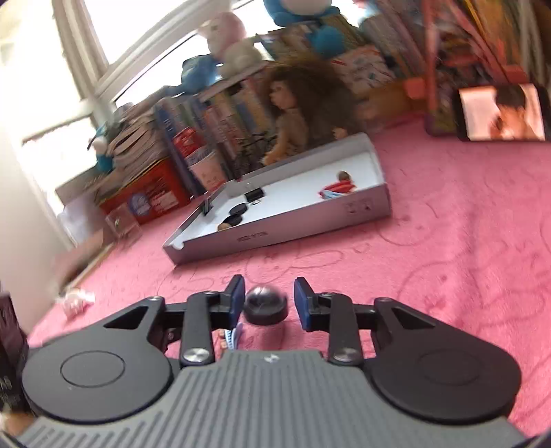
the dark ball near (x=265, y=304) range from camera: 5 inches
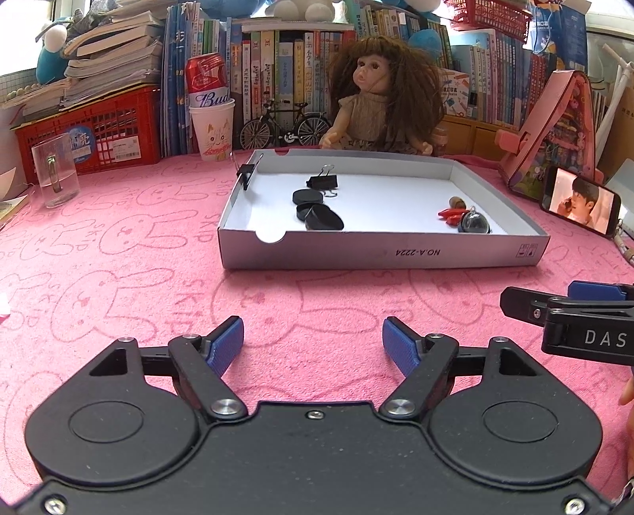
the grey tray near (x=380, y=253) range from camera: 8 inches
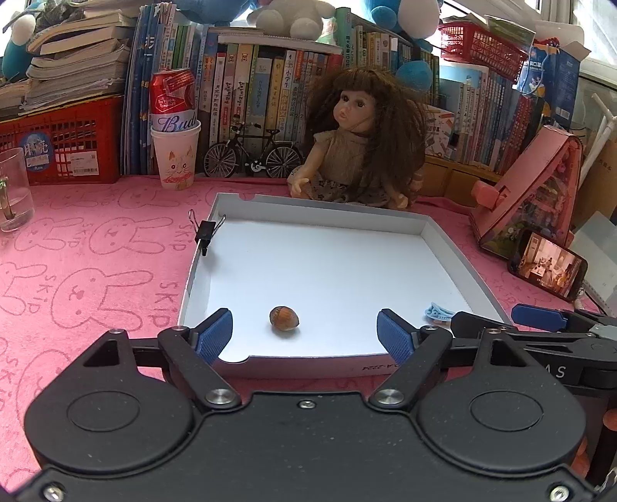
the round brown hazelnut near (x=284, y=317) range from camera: 9 inches
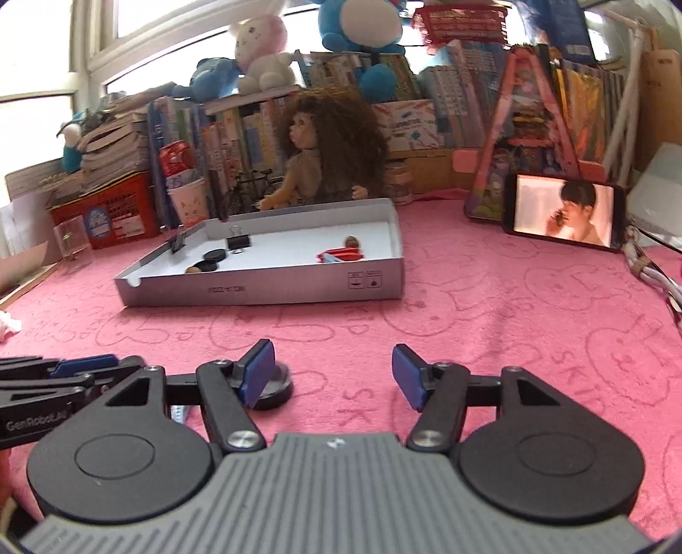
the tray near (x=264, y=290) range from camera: 10 inches
